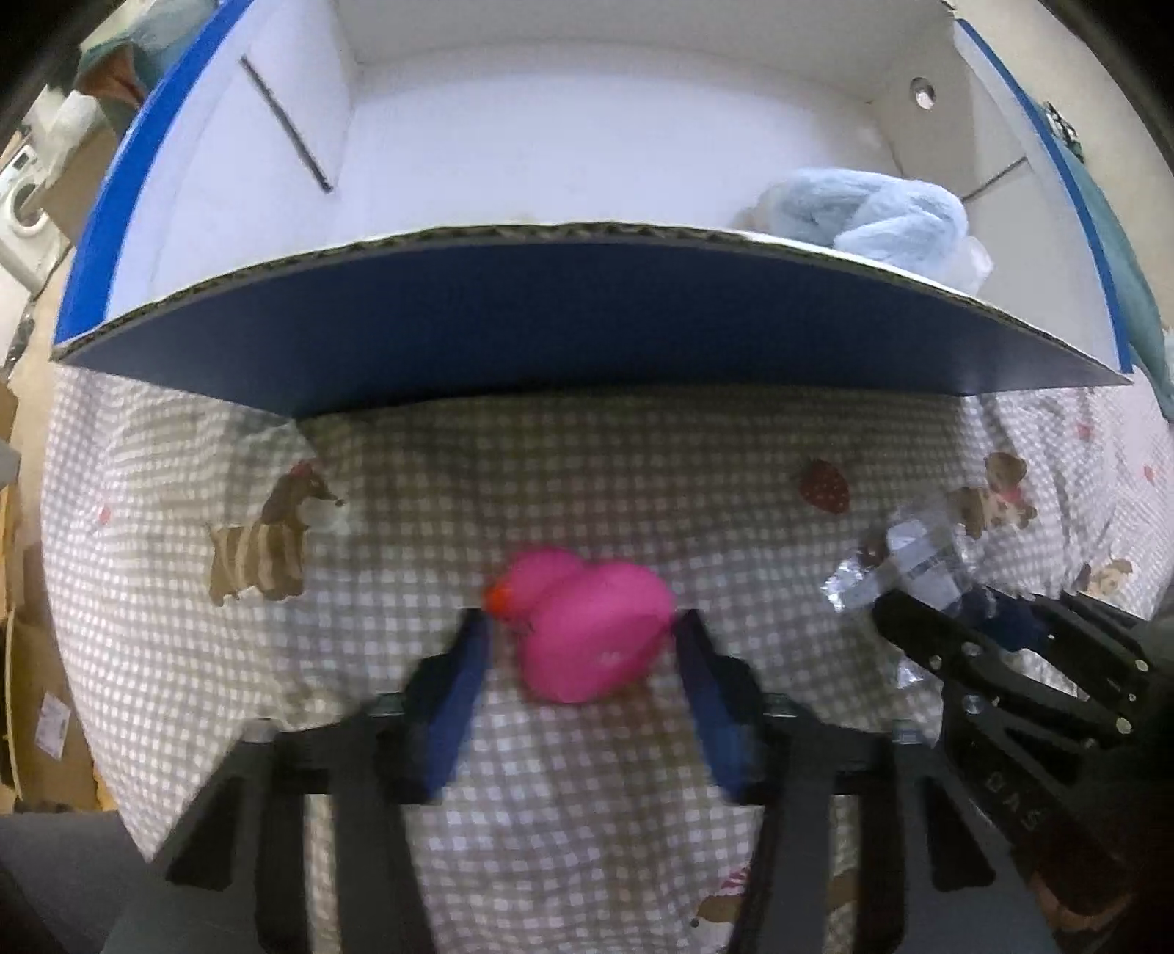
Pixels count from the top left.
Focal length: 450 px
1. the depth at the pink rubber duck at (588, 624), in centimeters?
10.4
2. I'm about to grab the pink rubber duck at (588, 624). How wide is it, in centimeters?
4.0
